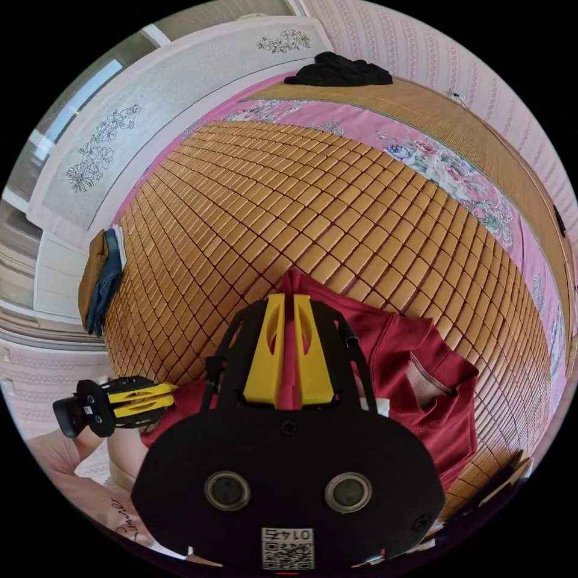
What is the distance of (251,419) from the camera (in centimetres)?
4.5

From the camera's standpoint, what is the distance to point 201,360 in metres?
0.266

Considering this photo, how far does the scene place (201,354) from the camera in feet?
0.882

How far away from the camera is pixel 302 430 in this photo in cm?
4.3

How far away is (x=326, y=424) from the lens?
0.044 meters

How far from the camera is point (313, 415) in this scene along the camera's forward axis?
0.154 feet

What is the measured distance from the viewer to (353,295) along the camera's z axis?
0.241 meters

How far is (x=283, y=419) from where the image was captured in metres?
0.046
